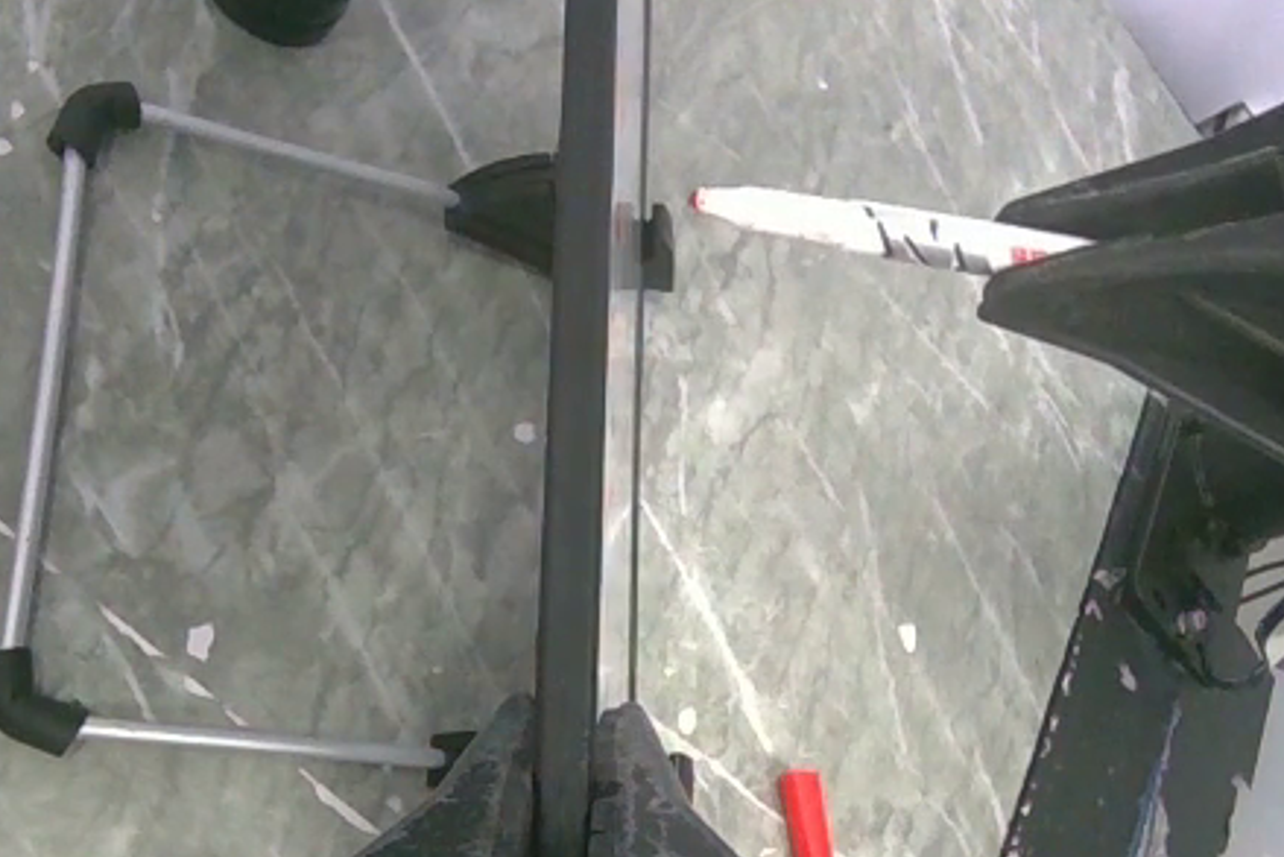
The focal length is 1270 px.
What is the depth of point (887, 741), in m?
0.411
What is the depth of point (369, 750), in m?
0.295
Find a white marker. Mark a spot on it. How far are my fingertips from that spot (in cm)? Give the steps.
Where the fingertips would meet: at (578, 727), depth ≈ 14.9 cm
White marker: at (914, 235), depth ≈ 23.8 cm
Forward = object depth - fingertip depth = 23.8 - 14.9 = 8.9 cm
Right of the fingertips ≈ 5.9 cm
Down from the fingertips ≈ -8.2 cm
Straight-line distance = √(forward² + right² + down²) = √(8.9² + 5.9² + (-8.2)²) = 13.5 cm
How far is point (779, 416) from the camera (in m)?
0.417
